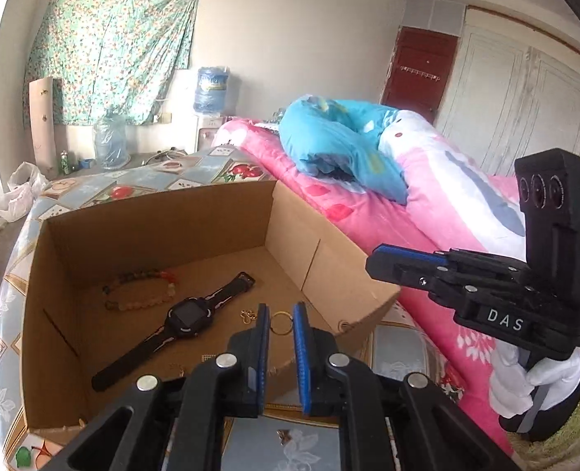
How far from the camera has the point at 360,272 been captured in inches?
9.34

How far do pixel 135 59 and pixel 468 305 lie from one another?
2126mm

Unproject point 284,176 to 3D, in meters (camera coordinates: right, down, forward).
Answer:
(-0.013, -0.141, 0.598)

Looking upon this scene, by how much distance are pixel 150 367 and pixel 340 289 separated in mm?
212

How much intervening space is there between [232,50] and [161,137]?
0.93 meters

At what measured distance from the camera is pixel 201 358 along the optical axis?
218 millimetres

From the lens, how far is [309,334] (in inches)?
3.49

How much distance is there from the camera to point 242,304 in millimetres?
289

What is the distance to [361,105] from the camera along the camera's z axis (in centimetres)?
81.9

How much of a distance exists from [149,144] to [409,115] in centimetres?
191.1

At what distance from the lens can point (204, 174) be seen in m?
0.56

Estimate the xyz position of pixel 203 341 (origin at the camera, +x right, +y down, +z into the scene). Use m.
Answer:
(-0.089, 0.109, 0.235)

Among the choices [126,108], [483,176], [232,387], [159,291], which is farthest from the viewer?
[126,108]

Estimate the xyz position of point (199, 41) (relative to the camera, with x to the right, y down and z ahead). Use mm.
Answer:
(-662, -1502, 1432)

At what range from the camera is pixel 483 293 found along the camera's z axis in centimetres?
8.9

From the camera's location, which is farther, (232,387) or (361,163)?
(361,163)

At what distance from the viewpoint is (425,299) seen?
1.116ft

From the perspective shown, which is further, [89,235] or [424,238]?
[424,238]

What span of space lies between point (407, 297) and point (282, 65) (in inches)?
87.86

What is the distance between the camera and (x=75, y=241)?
20.3 cm

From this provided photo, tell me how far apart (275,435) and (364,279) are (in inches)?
6.66

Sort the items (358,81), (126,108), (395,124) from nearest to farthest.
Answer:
(395,124)
(126,108)
(358,81)
